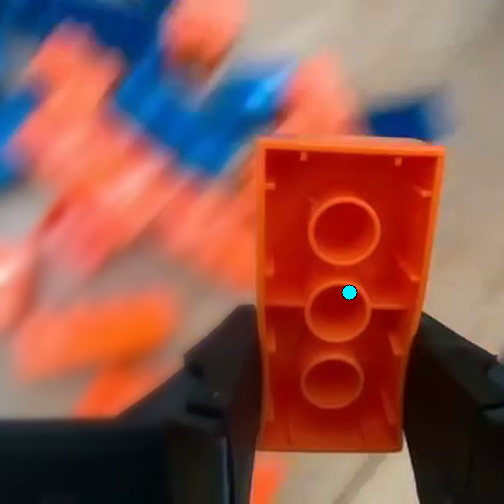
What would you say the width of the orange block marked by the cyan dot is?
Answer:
3.2 centimeters
